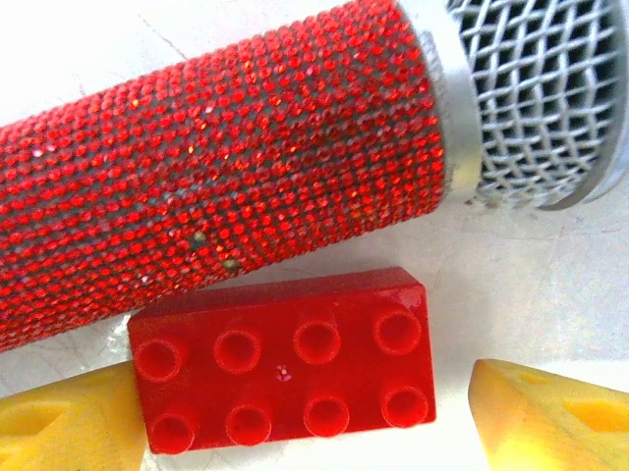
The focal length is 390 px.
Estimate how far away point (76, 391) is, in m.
0.074
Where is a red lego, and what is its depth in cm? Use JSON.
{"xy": [319, 357], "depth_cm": 7.8}
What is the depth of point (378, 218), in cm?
6.3
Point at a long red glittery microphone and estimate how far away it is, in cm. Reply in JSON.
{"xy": [326, 130], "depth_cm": 5.4}
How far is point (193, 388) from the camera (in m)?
0.080
